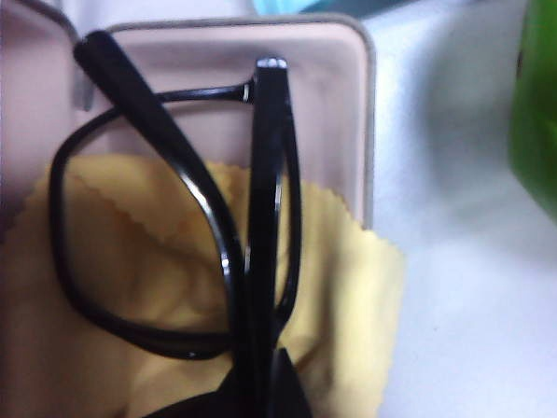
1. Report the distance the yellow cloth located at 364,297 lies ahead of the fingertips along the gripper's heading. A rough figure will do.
around 2 centimeters
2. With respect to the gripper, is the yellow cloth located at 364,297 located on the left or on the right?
right
